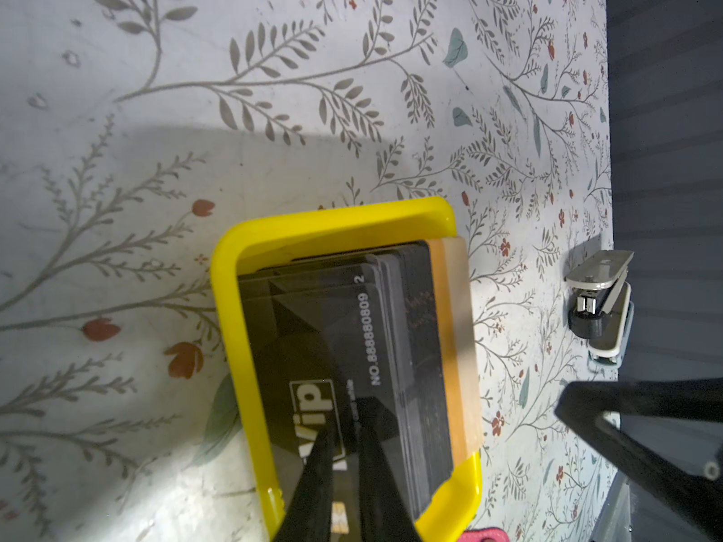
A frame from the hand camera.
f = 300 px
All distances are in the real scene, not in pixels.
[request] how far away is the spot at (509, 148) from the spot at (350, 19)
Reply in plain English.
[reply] 16.0 cm or so.
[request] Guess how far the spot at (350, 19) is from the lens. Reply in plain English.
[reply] The depth is 13.9 cm.
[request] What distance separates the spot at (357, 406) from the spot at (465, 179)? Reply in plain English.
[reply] Around 16.6 cm.
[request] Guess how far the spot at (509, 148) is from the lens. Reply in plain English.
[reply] Somewhere near 24.4 cm.
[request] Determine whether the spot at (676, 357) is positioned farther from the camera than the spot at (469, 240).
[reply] yes
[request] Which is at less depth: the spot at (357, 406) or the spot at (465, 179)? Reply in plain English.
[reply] The nearer one is the spot at (357, 406).
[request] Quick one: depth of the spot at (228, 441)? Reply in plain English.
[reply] The spot at (228, 441) sits about 10.5 cm away.
